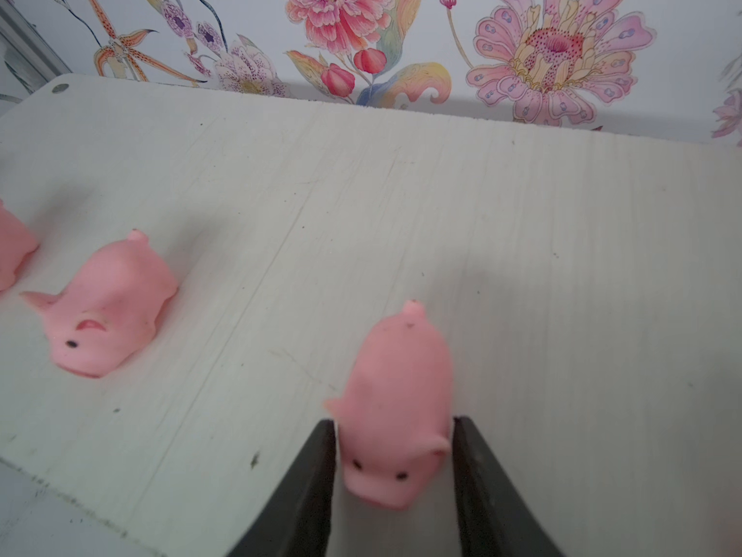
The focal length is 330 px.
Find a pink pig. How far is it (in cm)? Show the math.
Pixel: (100, 318)
Edges: (83, 265), (132, 352)
Apparent size = √((132 − 83)² + (352 − 265)²) = 100 px
True size ≈ 3.4 cm
Distance from the camera = focal length × true size / apparent size = 330 × 3.4 / 100 = 11.2 cm
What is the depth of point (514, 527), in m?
0.060
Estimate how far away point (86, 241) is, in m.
0.160
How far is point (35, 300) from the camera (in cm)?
10.9
